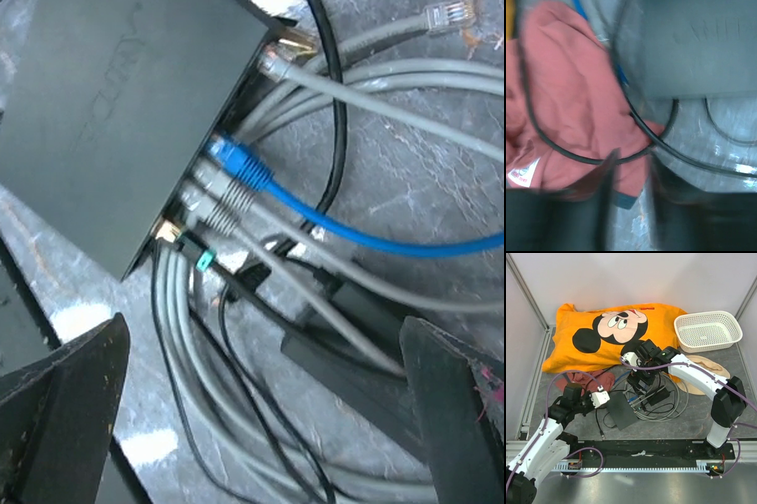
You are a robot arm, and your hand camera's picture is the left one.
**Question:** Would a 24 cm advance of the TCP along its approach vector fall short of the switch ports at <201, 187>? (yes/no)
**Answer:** No.

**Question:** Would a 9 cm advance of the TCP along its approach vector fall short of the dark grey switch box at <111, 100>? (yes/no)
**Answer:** Yes.

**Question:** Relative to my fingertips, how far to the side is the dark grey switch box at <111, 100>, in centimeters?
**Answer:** 7.3 cm to the left.

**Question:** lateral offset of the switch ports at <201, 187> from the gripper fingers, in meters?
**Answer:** 0.033 m to the left.

